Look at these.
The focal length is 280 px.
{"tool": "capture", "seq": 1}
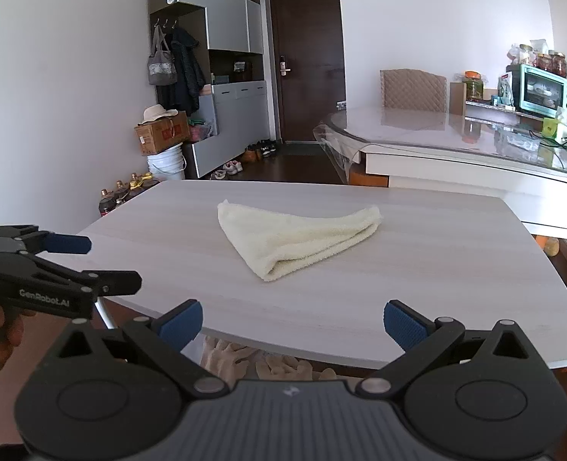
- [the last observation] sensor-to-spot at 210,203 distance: 52 centimetres
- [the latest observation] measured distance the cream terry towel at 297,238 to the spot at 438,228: 21 centimetres
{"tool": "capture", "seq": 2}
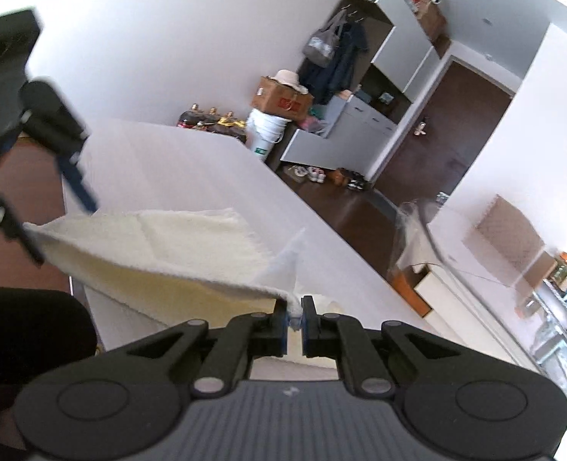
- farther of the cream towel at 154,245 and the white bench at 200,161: the white bench
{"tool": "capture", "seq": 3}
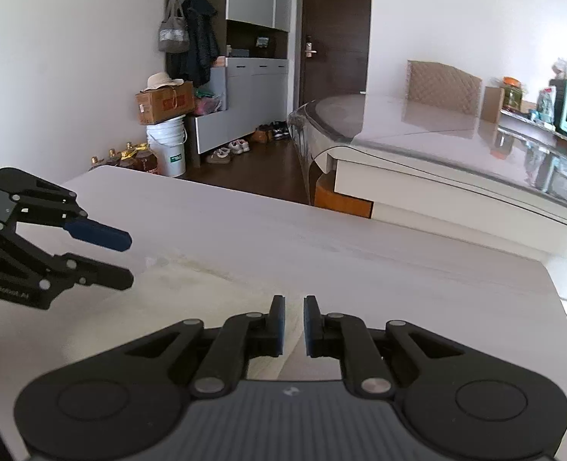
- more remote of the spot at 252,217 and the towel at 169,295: the spot at 252,217
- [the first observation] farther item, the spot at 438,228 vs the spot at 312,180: the spot at 312,180
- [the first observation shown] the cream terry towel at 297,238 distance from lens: 35 centimetres
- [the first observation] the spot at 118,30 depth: 152 centimetres
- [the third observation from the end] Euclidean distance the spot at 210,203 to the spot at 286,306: 31 centimetres
